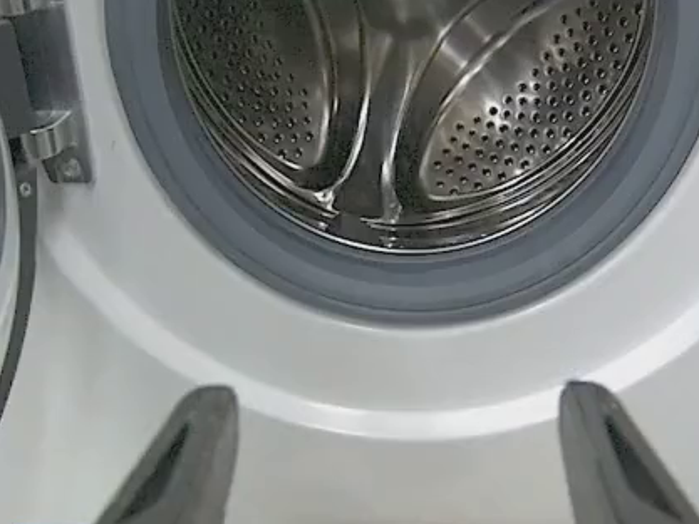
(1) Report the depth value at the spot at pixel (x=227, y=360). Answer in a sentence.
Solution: The spot at pixel (x=227, y=360) lies at roughly 55 cm from the camera.
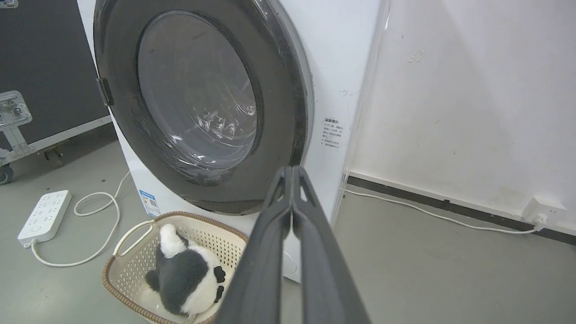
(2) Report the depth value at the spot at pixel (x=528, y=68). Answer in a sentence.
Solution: The spot at pixel (x=528, y=68) lies at roughly 59 cm from the camera.
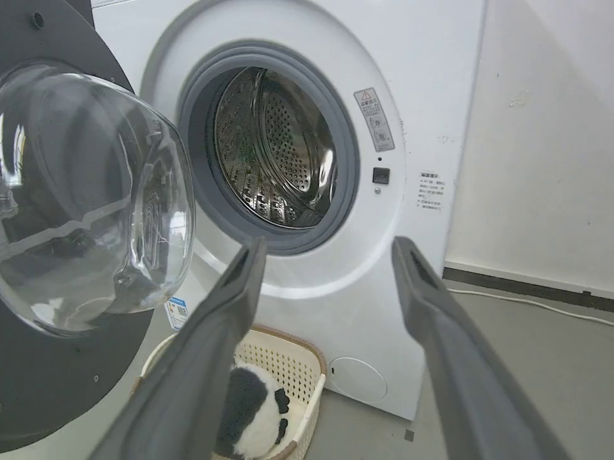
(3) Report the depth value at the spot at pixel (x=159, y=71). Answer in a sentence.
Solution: The spot at pixel (x=159, y=71) lies at roughly 52 cm from the camera.
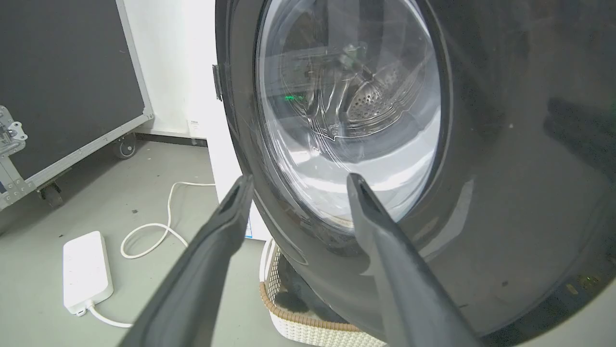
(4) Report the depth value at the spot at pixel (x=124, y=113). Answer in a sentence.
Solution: The spot at pixel (x=124, y=113) lies at roughly 100 cm from the camera.
